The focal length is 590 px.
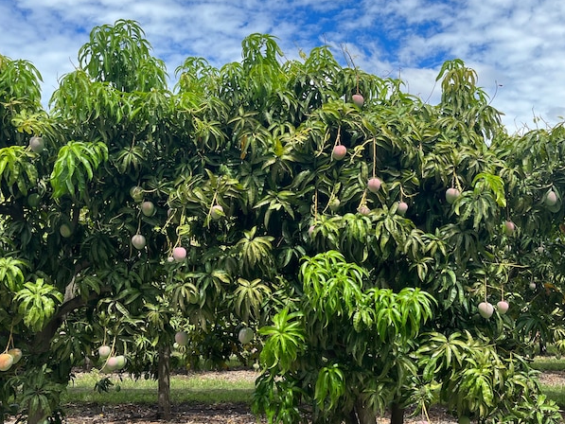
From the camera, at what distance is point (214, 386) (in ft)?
38.4

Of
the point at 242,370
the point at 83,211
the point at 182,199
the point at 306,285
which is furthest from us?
the point at 242,370

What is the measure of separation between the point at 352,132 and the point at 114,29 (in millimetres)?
1850

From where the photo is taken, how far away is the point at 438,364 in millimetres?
3575

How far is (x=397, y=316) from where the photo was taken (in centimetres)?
302

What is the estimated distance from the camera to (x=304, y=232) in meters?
3.73

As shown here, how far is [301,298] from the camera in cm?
333

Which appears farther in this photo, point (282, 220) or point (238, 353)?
point (238, 353)

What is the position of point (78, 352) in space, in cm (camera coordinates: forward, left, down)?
(403, 137, 94)

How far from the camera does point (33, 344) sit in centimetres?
438

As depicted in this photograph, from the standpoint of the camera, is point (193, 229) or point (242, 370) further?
point (242, 370)

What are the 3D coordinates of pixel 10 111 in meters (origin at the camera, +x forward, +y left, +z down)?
(3.97, 1.80, -0.67)

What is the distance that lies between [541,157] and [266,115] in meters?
1.98

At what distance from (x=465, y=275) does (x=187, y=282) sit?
5.99 ft

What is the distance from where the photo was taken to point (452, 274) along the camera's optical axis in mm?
3567

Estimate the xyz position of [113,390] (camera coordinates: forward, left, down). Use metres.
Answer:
(11.03, 3.10, 3.27)

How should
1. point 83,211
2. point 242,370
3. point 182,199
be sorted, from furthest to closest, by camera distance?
point 242,370 → point 83,211 → point 182,199

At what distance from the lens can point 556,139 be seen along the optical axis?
159 inches

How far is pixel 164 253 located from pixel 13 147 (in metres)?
1.17

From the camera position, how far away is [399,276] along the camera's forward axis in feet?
12.5

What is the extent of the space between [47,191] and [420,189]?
256 cm

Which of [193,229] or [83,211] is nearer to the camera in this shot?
[193,229]

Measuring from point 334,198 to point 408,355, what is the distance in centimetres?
105
